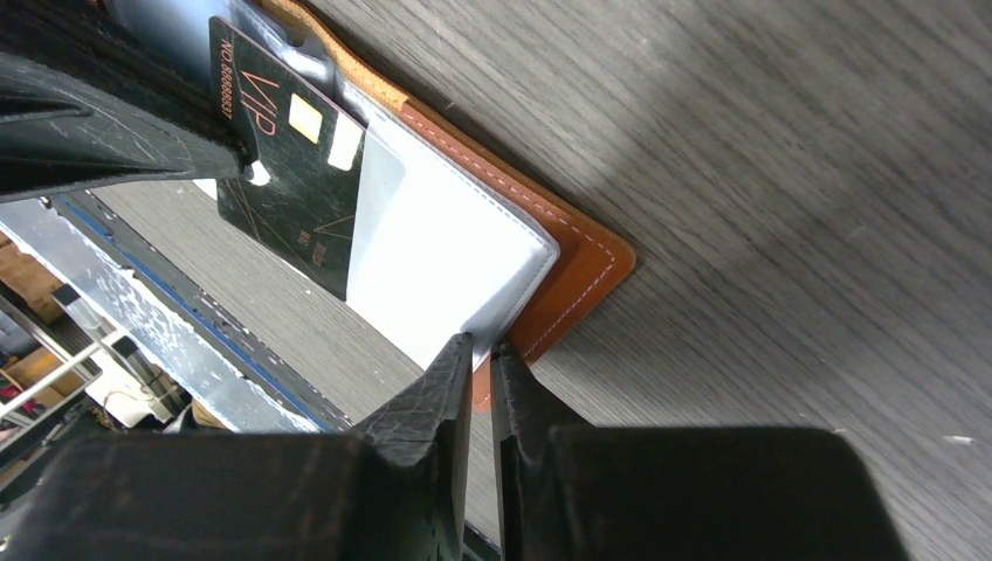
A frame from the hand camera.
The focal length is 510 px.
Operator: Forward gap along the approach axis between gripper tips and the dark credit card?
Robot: 3.2 centimetres
